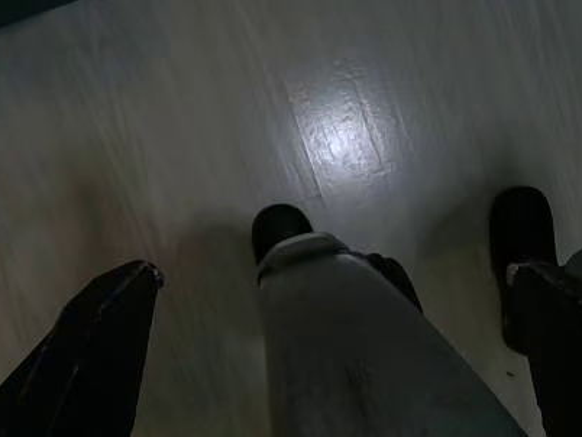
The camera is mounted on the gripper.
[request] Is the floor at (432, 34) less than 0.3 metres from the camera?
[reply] No.
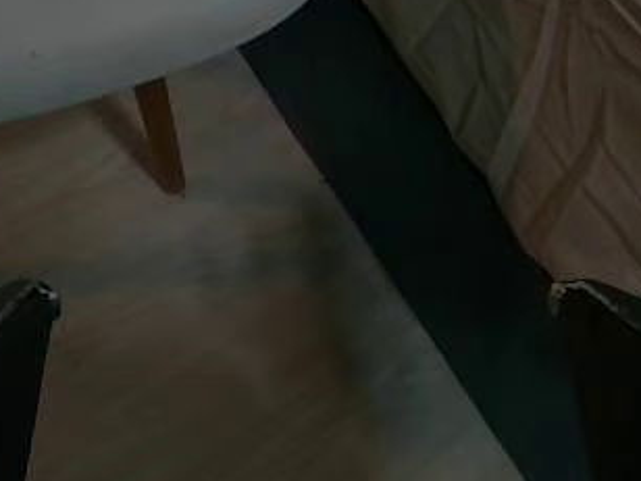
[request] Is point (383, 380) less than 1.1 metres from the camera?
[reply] Yes.
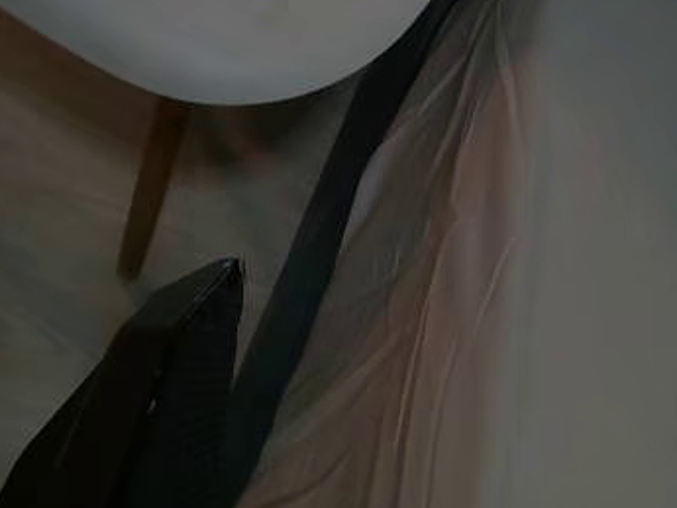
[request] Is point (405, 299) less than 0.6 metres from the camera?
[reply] Yes.
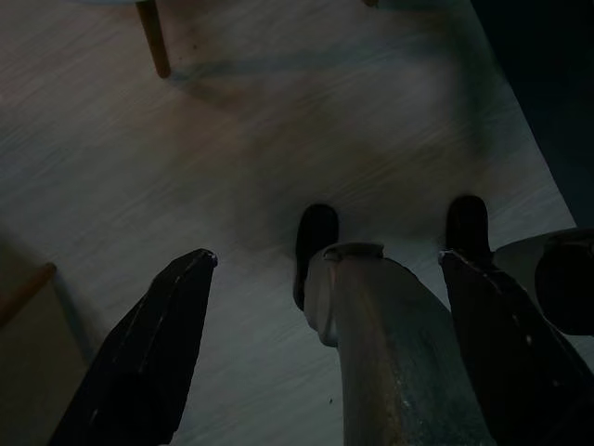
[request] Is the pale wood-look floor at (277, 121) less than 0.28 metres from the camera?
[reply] No.
